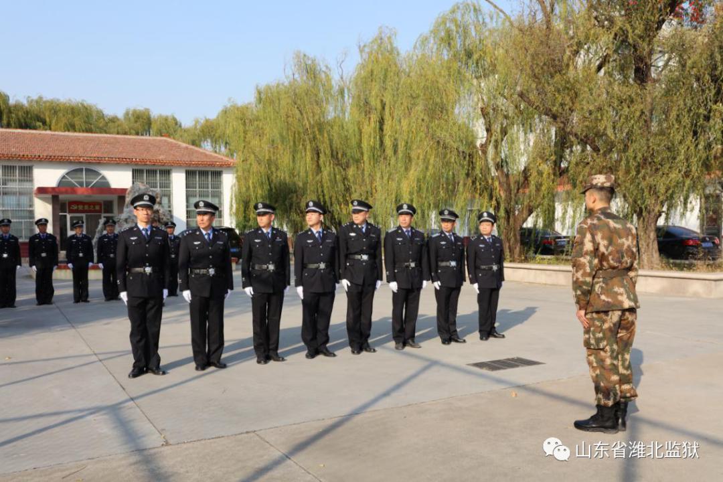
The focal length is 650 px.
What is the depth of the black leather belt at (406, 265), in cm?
815.6
